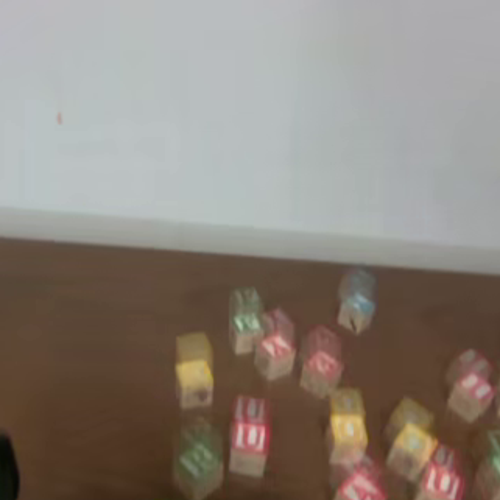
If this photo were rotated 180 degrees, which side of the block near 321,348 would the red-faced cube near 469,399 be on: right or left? left
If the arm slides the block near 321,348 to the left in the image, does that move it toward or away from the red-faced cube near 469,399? away from
